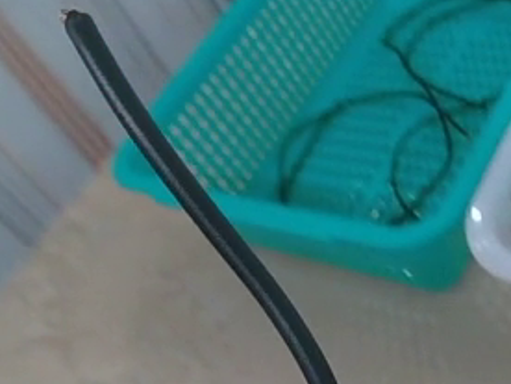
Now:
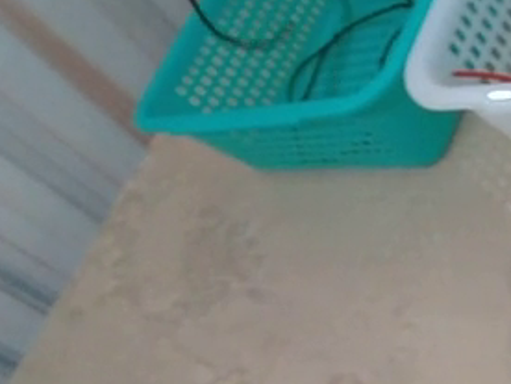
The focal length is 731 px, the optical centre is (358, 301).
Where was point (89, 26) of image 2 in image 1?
[50, 22]
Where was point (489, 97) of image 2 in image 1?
out of view
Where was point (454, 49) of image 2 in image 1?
out of view
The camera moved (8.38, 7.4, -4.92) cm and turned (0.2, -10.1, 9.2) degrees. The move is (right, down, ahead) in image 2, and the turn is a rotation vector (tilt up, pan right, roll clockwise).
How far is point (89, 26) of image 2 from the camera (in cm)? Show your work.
Same point in image 1: (50, 22)
Lens distortion: small
Without the rotation = (50, 22) rotated by (-0.2, 10.1, -9.2) degrees = (155, 81)
Shift in x = 155 - 89 = 66 px
Pixels from centre = 155 - 358 = -203 px
Depth = (focal length × move right - pixels from centre × move ahead) / shift = (731 × 8.38 - (-203) × (-4.92)) / 66 = (6125.78 - 998.76) / 66 = 5127.02 / 66 = 77.7 cm
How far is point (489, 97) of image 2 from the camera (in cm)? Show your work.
Same point in image 1: out of view, so can't triangulate
Depth ≈ 35.1 cm
